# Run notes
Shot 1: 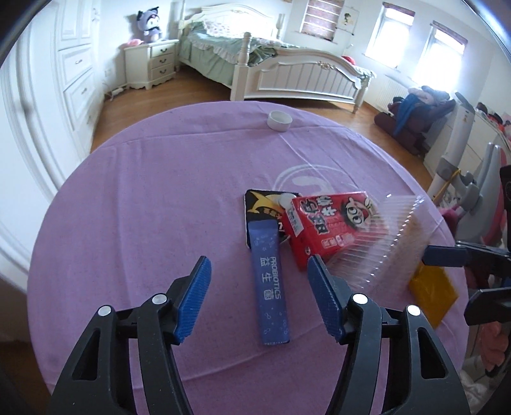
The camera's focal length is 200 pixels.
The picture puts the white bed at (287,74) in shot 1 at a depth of 138 cm.
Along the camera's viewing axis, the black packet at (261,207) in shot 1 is 18 cm out.
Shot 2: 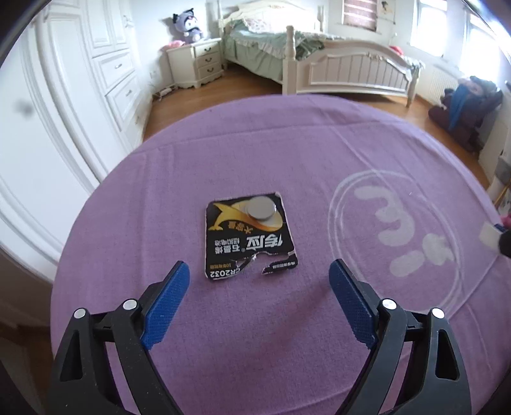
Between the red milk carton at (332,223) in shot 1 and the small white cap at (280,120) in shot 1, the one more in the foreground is the red milk carton.
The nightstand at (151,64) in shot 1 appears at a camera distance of 156 cm.
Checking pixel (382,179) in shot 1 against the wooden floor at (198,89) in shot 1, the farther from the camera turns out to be the wooden floor at (198,89) in shot 1.
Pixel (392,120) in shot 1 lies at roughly 196 cm from the camera.
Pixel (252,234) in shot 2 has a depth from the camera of 14 cm.
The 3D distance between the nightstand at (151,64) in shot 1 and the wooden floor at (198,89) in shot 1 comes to 73 cm.
